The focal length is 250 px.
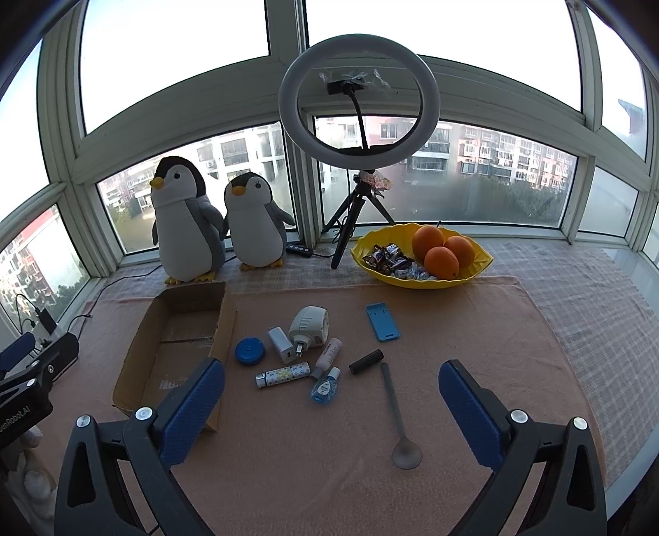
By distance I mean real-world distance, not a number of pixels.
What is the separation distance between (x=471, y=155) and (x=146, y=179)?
2.896 feet

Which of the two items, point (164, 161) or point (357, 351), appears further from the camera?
point (164, 161)

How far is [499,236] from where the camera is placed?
62.4cm

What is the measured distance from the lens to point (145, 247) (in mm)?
669

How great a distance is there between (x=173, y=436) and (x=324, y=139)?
584mm

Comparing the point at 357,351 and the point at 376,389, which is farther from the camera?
the point at 357,351

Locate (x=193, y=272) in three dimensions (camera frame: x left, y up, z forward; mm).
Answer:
(326, 32, 540)

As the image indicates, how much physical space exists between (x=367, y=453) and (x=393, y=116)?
0.602m

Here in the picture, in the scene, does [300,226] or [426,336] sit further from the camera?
[300,226]

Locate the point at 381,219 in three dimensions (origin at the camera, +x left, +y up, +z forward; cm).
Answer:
(-13.3, 17.6, 64.3)

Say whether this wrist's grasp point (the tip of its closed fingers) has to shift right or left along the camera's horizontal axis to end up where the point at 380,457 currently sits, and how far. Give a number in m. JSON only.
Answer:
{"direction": "right", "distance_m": 0.059}

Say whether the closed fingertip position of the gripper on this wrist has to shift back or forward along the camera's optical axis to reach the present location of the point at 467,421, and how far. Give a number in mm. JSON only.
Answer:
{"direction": "back", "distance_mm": 54}

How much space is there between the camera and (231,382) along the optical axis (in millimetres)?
349

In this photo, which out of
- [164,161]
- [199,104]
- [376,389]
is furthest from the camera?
[164,161]

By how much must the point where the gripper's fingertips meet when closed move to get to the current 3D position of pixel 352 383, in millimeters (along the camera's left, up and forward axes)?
(-30, -101, 212)

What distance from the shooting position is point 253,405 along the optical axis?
320 mm

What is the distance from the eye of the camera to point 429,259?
47.3cm

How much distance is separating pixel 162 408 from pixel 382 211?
571mm

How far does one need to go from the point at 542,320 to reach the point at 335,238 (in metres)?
0.520

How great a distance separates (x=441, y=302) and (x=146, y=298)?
67.5 cm

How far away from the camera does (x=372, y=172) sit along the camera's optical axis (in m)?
0.444

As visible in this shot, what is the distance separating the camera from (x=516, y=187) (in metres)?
0.565

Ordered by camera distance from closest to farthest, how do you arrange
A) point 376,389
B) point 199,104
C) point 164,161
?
point 376,389 → point 199,104 → point 164,161

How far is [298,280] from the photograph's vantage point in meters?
0.530

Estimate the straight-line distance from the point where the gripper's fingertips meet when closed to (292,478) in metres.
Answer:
0.228

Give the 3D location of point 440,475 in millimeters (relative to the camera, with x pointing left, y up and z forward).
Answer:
(-132, -228, 223)

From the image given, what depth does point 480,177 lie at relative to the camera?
0.558 metres
